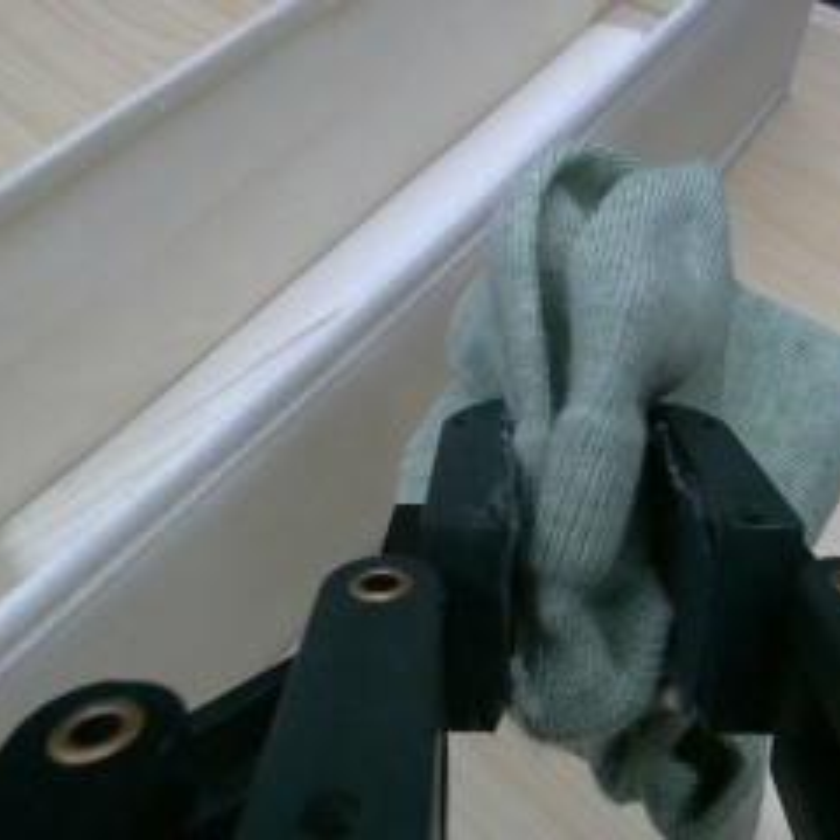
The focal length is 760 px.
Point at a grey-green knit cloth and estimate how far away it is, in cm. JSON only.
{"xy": [610, 323], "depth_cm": 9.2}
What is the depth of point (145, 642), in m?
0.16
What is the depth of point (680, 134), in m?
0.26
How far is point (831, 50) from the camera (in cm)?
37.2
